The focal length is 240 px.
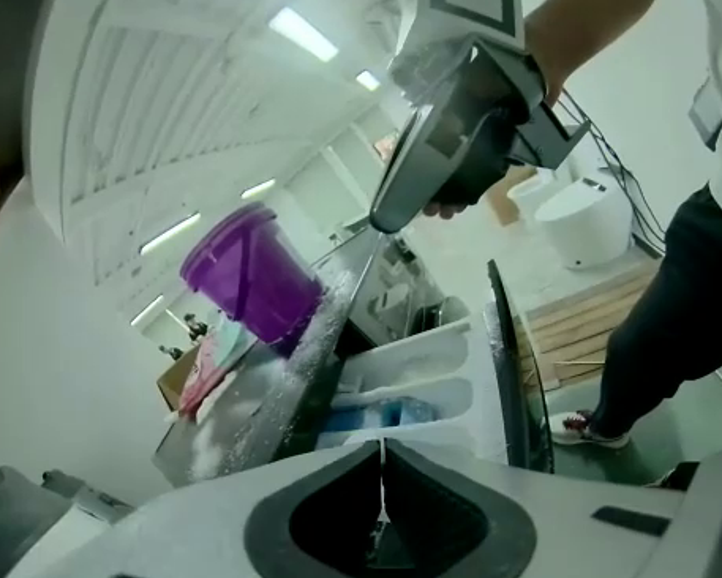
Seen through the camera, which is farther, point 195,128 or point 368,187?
point 368,187

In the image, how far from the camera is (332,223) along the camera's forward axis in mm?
5770

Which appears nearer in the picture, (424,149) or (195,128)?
(424,149)

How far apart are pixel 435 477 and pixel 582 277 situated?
6.147 feet

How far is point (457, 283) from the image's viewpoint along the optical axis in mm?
2237

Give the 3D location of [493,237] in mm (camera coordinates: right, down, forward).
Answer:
(1458, -602, 2444)

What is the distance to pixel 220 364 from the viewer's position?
38.4 centimetres

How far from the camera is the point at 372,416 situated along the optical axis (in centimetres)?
19.0

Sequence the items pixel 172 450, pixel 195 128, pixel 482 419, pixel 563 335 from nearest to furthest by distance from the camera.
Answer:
pixel 482 419 → pixel 172 450 → pixel 563 335 → pixel 195 128

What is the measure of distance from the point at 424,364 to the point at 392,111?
5749mm

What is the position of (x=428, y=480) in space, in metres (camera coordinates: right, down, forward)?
(0.022, 0.061, 0.060)

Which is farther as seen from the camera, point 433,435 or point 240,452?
point 240,452

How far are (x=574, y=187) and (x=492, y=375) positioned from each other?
2.002 metres

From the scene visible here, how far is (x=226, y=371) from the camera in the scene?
0.395 m

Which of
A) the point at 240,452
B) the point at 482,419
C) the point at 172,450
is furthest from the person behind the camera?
the point at 172,450

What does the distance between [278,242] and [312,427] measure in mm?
242

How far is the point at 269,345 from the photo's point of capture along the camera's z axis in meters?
0.350

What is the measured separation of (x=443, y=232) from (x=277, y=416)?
3.641 m

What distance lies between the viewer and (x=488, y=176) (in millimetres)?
178

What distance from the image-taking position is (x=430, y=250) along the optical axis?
128.19 inches

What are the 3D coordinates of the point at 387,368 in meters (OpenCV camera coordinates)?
(0.028, 0.083, 0.238)

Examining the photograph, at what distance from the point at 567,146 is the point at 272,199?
21.477 feet

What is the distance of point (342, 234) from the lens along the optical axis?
5.794 m
